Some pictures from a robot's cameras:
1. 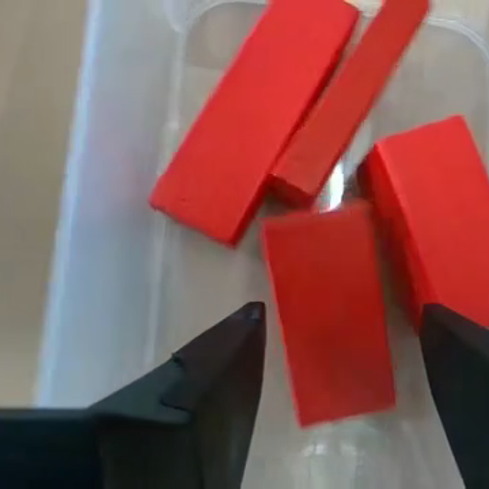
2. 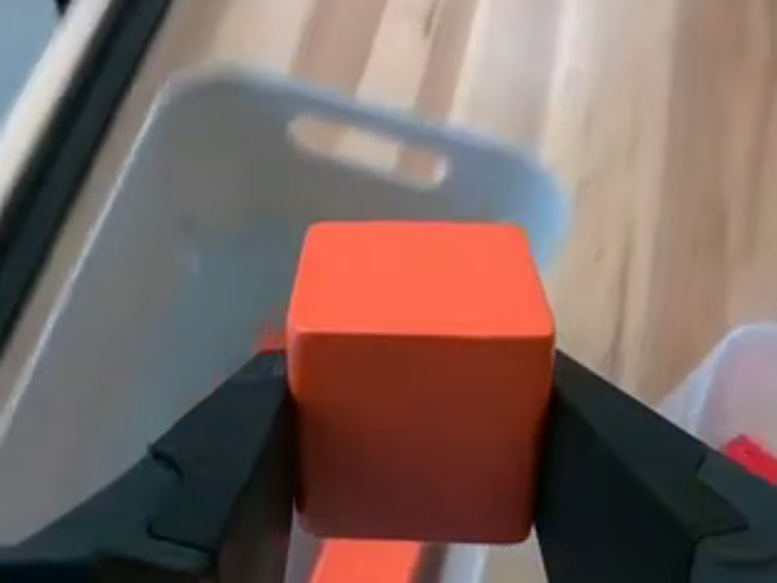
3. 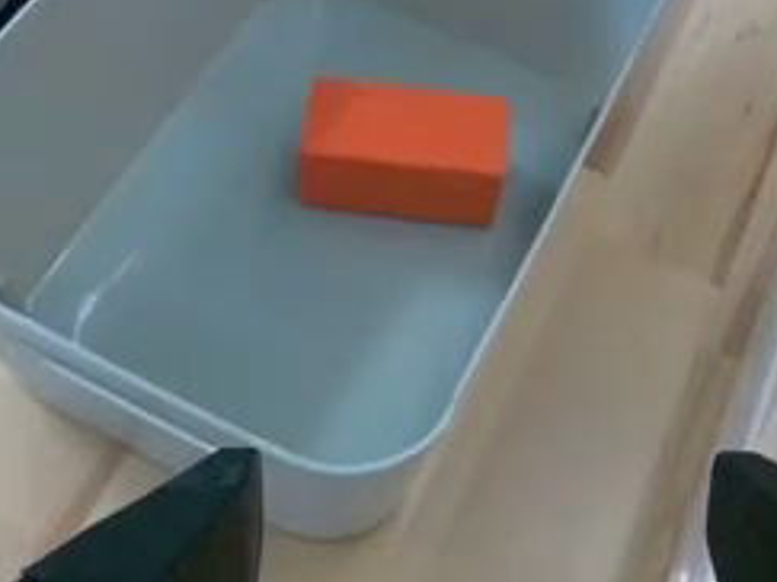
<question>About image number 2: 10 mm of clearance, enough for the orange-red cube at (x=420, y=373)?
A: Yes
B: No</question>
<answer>B</answer>
